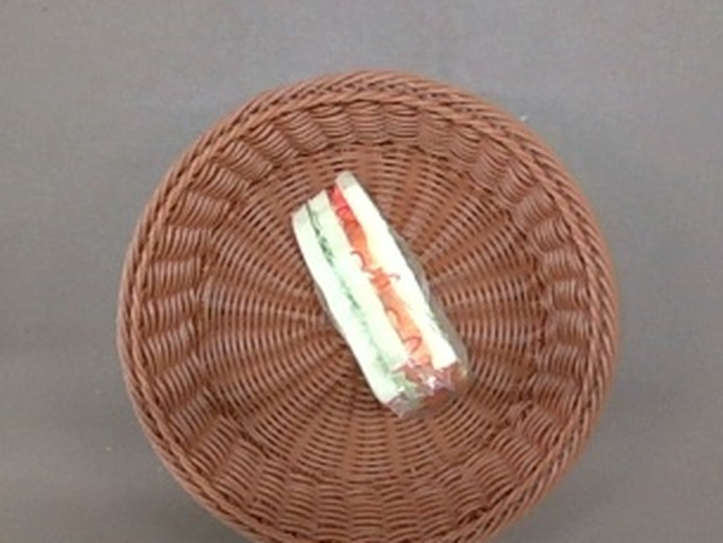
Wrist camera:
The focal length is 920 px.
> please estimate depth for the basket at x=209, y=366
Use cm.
Approximately 58.8 centimeters.
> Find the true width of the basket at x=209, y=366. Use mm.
292 millimeters, roughly.
